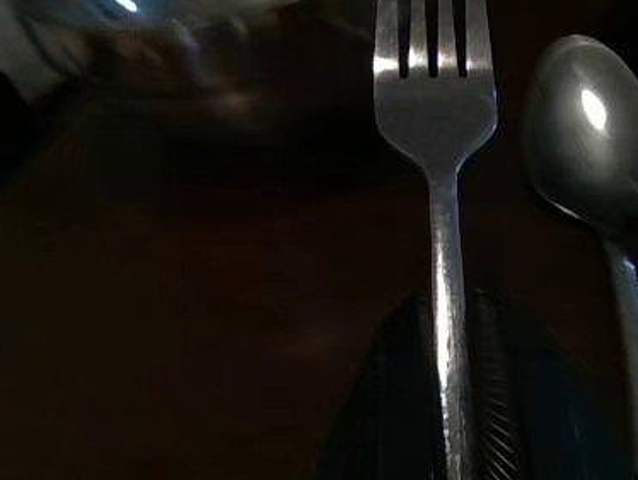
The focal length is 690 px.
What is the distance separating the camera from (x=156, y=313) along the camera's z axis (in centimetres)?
20.0

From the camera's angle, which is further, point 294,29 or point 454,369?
point 294,29

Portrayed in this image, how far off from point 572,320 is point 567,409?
2.90 inches

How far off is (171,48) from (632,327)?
0.131m

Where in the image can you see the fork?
[435, 149]

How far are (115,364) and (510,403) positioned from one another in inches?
5.40

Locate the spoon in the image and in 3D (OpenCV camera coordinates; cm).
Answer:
(601, 159), at (6.7, -1.9, 16.0)

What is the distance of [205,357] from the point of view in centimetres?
18.4

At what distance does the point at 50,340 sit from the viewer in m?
0.203

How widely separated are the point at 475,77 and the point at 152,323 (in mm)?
116

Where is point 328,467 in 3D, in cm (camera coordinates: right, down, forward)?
(0.1, 2.5, 7.6)

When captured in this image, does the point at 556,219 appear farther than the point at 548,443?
Yes

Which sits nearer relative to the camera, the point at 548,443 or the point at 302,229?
the point at 548,443

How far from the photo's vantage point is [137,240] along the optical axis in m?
0.228

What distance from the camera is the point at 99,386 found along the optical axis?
7.37 inches

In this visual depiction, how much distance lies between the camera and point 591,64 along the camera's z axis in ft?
0.559

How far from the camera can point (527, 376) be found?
82 millimetres

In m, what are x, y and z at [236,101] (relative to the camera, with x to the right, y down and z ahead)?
(-0.022, -0.037, 0.187)

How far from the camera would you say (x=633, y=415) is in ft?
0.421
